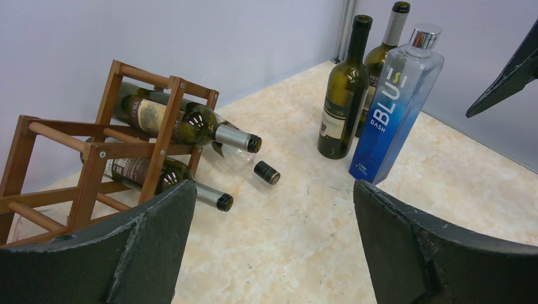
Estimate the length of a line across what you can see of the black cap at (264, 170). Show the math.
Real span ≈ 5.4 cm
Endpoints: (256, 164), (277, 181)
Span in pixels = √((277 − 256)² + (181 − 164)²) = 27 px
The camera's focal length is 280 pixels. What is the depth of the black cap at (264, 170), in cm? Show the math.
Depth = focal length × real span ÷ span in pixels = 280 × 5.4 ÷ 27 = 56.0 cm
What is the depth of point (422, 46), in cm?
35.7
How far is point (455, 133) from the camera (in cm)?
67.3
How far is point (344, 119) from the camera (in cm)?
52.3
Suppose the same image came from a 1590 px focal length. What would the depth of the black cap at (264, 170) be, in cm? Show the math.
Depth = focal length × real span ÷ span in pixels = 1590 × 5.4 ÷ 27 = 318.0 cm
